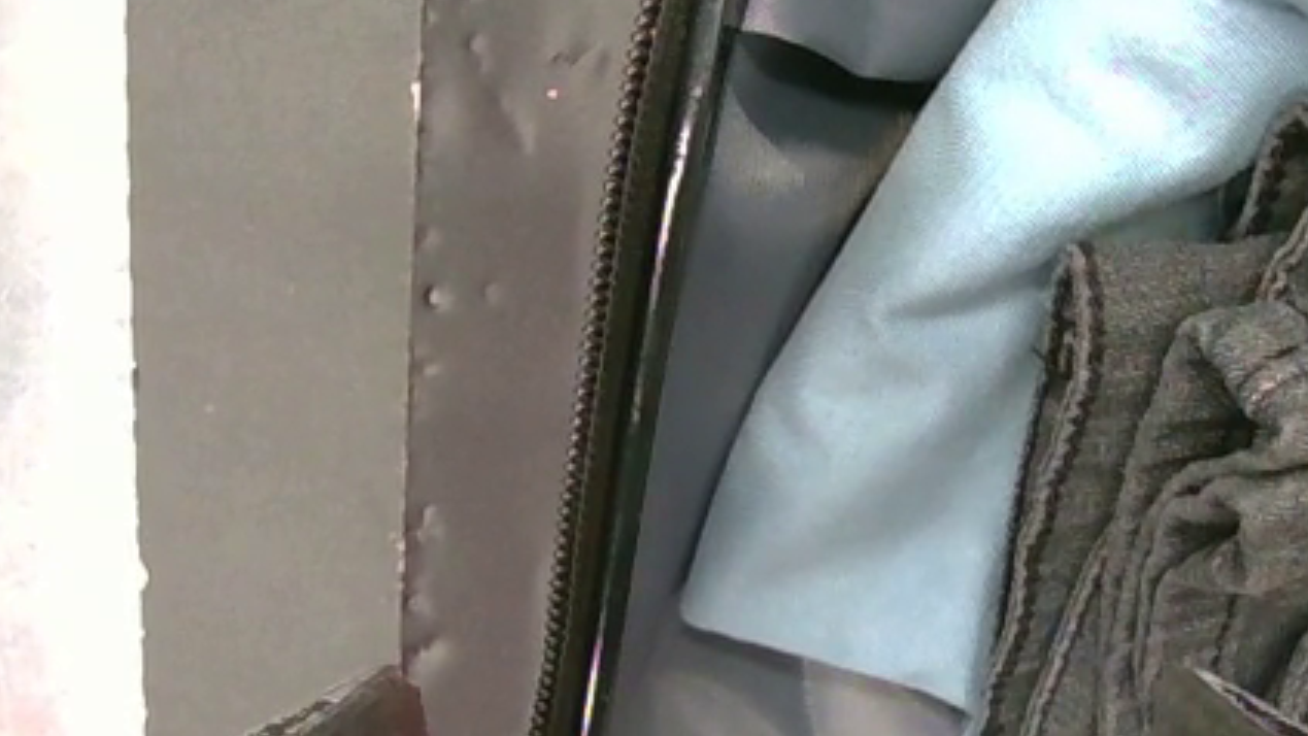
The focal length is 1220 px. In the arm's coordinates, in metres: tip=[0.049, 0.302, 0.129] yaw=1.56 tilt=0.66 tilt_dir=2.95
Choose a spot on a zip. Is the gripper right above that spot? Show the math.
Zip: at (573, 644)
Spot straight below the gripper: (737, 561)
Offset right in the picture: about -0.026 m
Offset up in the picture: about 0.005 m (measured parallel to the ground, though from here the point appears below the landing spot)
Picture right, in the arm's axes = (cos(yaw), sin(yaw)) = (cos(1.56), sin(1.56)) = (0.011, 1.000)
Picture up, in the arm's axes = (-sin(yaw), cos(yaw)) = (-1.000, 0.011)
Move = offset right * picture right + offset up * picture up = -0.026 * (0.011, 1.000) + 0.005 * (-1.000, 0.011) = (-0.005, -0.026) m
Goal = tip + move = (0.049, 0.302) + (-0.005, -0.026) = (0.044, 0.276) m
Distance to move = sqrt((-0.005)^2 + (-0.026)^2) = 0.026 m
Lined up (within 0.02 m)? 0.026 >= 0.02, so no
